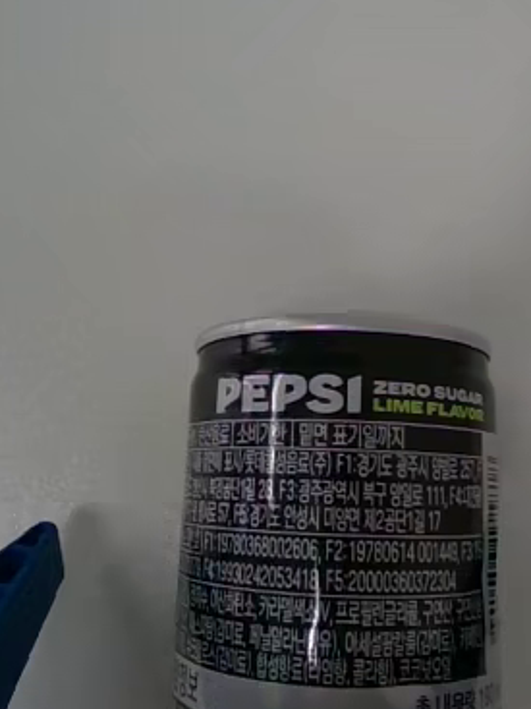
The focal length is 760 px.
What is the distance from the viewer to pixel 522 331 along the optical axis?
0.537ft

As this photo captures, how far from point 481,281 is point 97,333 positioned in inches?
3.29

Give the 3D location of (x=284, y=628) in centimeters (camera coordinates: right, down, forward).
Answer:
(0.3, 3.7, 10.3)

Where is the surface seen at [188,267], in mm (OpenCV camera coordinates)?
(-16, -19, 163)

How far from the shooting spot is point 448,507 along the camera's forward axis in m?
0.108

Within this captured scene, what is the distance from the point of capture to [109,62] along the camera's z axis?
172 mm

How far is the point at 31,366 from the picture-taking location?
15.8cm

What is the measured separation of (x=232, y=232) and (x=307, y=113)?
0.111 feet

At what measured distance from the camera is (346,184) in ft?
0.553

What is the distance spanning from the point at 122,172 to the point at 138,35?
0.034 metres

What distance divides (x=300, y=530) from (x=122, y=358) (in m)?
0.068

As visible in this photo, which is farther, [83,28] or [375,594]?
[83,28]

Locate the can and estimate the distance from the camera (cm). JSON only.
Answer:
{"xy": [344, 607], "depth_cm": 10.2}

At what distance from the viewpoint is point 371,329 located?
108mm

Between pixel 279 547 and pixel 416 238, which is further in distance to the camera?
pixel 416 238

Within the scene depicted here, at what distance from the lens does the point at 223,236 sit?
0.542ft

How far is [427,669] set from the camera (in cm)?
10.3

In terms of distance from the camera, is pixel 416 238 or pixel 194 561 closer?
pixel 194 561
